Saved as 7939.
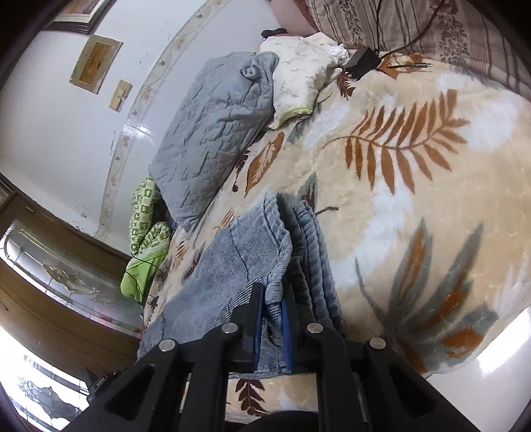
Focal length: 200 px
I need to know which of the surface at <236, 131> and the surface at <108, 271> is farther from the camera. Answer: the surface at <108, 271>
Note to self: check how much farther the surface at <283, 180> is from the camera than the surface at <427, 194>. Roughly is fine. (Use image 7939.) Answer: 18 cm
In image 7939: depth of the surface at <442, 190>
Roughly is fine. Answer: 11 cm
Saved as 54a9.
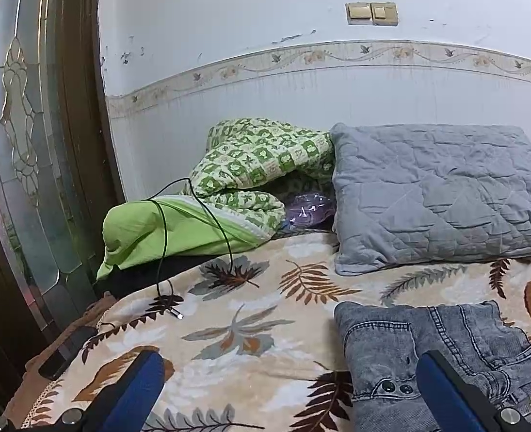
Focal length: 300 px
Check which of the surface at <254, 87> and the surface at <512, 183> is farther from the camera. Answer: the surface at <254, 87>
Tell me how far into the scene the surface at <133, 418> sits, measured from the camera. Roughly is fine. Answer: 8 cm
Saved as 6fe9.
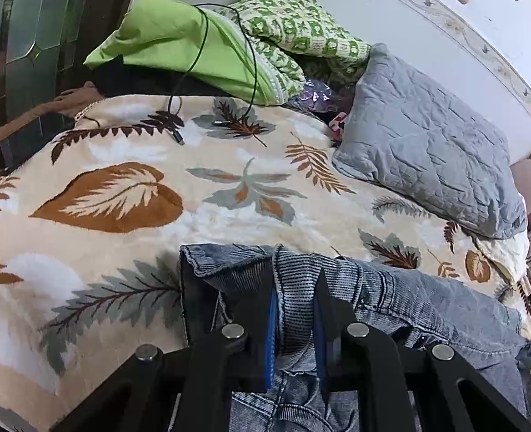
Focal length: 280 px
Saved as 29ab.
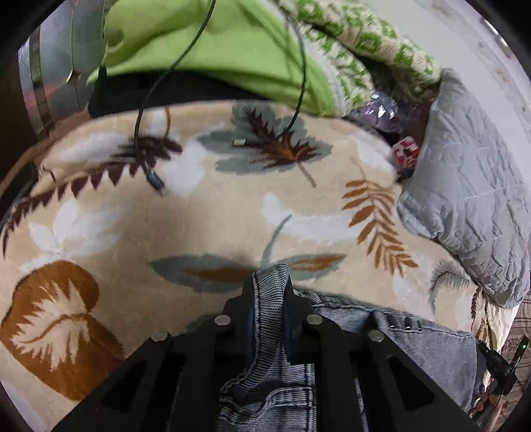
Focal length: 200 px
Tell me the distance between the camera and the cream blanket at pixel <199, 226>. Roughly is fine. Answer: 16 cm
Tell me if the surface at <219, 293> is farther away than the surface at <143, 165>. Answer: no
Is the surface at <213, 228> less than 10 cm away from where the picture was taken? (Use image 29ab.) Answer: no
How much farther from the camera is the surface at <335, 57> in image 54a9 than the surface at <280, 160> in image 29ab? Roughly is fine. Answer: 66 cm
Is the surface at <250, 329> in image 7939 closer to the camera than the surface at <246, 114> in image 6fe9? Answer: yes
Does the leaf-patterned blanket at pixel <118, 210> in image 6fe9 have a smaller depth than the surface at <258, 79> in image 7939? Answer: yes
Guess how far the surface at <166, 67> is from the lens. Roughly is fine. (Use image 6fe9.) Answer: 42 cm
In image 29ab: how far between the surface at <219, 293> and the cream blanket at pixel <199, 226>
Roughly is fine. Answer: 6 cm
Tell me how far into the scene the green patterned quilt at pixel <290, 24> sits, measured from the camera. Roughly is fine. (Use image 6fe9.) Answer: 50 cm
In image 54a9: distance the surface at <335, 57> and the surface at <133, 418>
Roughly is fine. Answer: 106 cm
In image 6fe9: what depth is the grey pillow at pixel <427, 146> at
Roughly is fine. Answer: 56 cm
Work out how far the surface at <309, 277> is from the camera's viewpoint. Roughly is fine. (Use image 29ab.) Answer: 17 cm
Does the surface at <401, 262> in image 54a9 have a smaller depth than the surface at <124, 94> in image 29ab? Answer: no
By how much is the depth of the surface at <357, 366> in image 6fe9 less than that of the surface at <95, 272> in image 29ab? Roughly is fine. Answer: 4 cm
